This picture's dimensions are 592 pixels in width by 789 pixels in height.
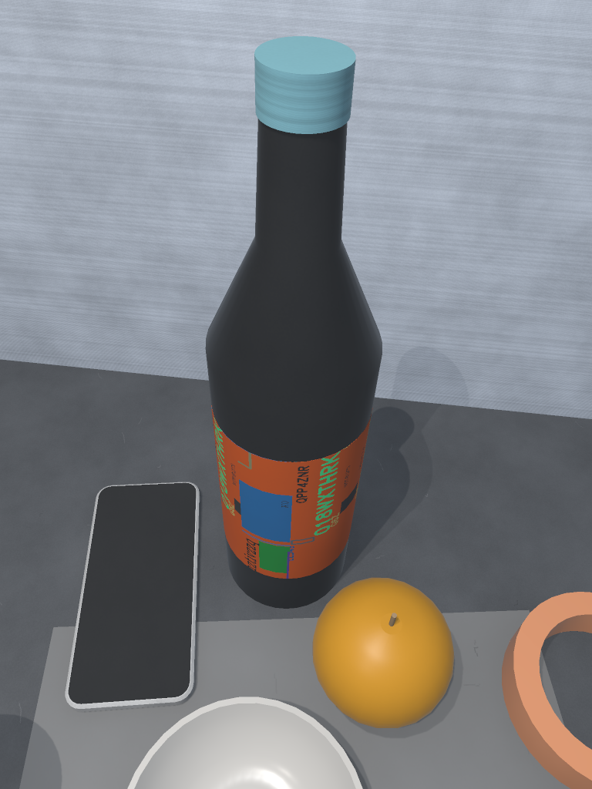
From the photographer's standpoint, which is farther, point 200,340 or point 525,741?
point 200,340

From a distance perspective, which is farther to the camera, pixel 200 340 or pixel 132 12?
pixel 200 340

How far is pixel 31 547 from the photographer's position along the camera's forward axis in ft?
1.330

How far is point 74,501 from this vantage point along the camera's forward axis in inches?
16.92

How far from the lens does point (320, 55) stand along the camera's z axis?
0.186 meters

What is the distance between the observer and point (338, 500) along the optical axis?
1.018 feet

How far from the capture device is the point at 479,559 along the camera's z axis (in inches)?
16.13

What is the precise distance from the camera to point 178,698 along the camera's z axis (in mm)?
340

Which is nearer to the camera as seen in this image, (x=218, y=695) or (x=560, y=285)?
(x=218, y=695)

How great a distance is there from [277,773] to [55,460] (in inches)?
10.05

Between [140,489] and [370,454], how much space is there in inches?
6.50

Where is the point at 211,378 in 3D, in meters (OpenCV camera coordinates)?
(-0.036, -0.007, 0.267)

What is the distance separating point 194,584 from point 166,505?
2.38 inches

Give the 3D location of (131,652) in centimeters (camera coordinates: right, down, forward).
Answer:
(-9.3, 14.5, 35.5)

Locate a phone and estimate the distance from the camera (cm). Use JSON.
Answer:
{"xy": [138, 600], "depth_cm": 37.5}

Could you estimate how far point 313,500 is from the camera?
0.298 m

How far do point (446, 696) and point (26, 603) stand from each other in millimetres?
252

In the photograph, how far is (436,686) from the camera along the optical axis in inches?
12.05
